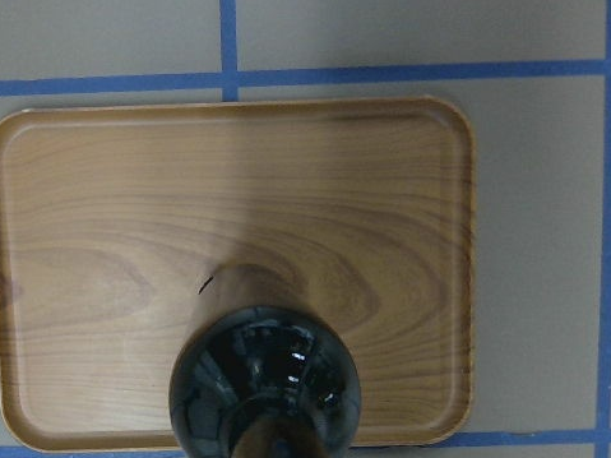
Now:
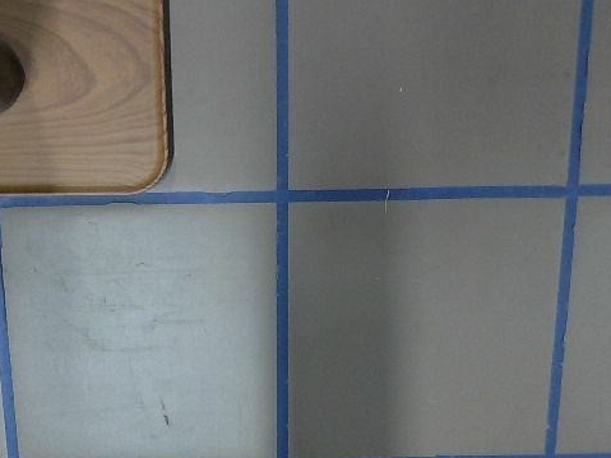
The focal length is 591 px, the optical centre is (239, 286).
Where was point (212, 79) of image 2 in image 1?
[521, 299]
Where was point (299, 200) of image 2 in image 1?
out of view
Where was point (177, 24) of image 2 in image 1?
[482, 236]
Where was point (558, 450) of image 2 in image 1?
out of view
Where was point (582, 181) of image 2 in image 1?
out of view
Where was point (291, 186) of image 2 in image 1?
out of view
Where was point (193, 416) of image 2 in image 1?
out of view
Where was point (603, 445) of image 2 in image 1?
out of view
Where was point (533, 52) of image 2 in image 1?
out of view
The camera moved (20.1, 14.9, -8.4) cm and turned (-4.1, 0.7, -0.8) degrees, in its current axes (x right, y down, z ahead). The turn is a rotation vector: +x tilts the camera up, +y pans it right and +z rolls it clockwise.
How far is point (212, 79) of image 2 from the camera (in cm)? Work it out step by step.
Same point in image 1: (521, 299)
Lens distortion: small
Without the rotation = (521, 299) rotated by (4.1, -0.7, 0.8) degrees = (512, 261)
Shift in x = 512 - 212 = 300 px
Pixels from centre = 512 - 239 = 273 px
Depth = (focal length × move right - pixels from centre × move ahead) / shift = (591 × 20.1 - 273 × (-8.4)) / 300 = (11879.1 - (-2293.2)) / 300 = 14172.3 / 300 = 47.2 cm
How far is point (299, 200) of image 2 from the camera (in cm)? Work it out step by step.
Same point in image 1: out of view, so can't triangulate
Depth ≈ 49.1 cm
